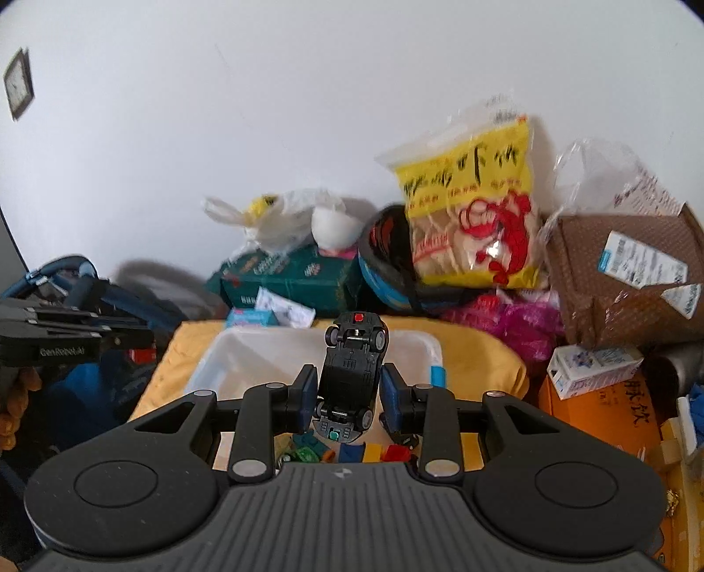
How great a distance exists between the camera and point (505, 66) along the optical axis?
384 millimetres

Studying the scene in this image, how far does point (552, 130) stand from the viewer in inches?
16.29

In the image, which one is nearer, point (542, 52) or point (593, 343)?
point (593, 343)

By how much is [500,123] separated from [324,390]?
487mm

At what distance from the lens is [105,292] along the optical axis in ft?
2.145

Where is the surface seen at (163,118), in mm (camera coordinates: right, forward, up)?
(-454, 618, 433)

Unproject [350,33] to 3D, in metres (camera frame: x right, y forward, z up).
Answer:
(0.001, 0.428, 0.449)

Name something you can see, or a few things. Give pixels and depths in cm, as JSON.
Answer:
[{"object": "bin", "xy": [247, 348], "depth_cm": 41.1}, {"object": "black toy car", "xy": [352, 374], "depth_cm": 12.9}]

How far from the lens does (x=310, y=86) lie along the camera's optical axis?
1.682 ft

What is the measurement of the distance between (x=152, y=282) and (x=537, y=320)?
1180mm

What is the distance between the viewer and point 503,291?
1.505 feet

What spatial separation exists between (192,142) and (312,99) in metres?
0.325

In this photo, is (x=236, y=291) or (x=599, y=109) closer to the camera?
(x=599, y=109)

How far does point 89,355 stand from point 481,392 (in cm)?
37.2

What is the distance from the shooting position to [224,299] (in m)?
0.649

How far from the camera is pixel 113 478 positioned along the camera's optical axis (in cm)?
4.3

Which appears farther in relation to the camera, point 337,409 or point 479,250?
point 479,250

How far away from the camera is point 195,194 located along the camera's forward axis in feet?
2.448
